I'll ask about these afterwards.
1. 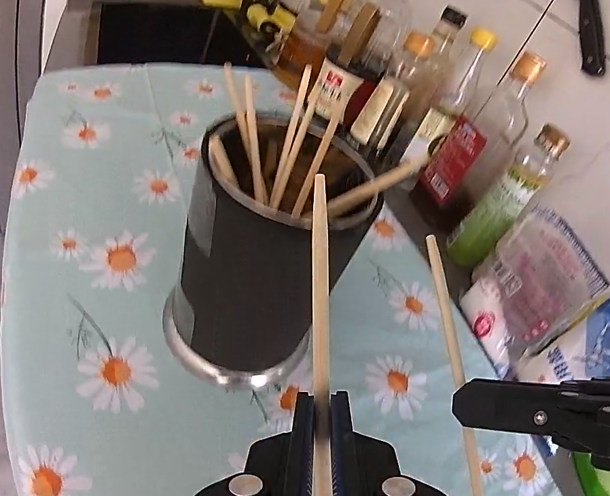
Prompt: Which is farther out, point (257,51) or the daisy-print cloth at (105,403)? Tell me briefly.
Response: It's point (257,51).

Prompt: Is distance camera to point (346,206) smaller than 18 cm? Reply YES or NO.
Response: NO

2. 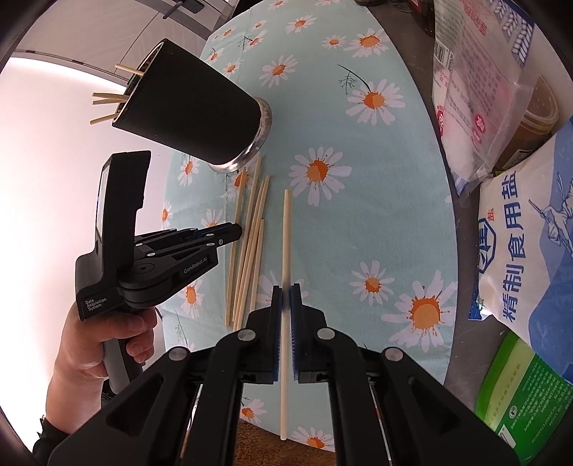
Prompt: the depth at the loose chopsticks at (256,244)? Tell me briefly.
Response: That's 23.4 cm.

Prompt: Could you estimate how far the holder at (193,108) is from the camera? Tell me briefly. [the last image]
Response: Roughly 17.0 cm.

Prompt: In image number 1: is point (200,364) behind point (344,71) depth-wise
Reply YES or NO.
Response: NO

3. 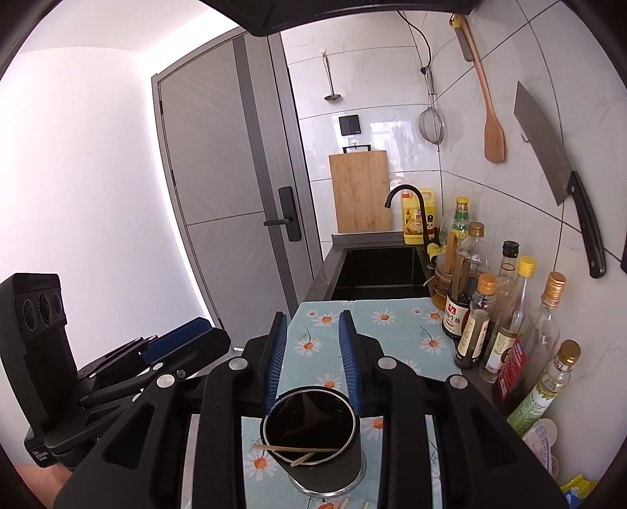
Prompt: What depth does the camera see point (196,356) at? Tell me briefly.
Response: It's roughly 12.1 cm from the lens.

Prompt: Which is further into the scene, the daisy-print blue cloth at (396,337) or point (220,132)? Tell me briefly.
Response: It would be point (220,132).

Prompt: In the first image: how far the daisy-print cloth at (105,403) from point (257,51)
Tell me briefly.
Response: It's about 69.6 cm.

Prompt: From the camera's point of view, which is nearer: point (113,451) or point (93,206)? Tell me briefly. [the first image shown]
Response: Point (113,451) is nearer.

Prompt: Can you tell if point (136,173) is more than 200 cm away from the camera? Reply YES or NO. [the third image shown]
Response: NO

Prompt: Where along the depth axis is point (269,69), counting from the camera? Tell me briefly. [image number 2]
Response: The depth is 25.8 cm.

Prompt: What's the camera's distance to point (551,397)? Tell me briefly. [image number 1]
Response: Point (551,397) sits about 12.4 cm away.

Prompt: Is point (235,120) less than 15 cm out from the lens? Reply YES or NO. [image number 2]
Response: NO

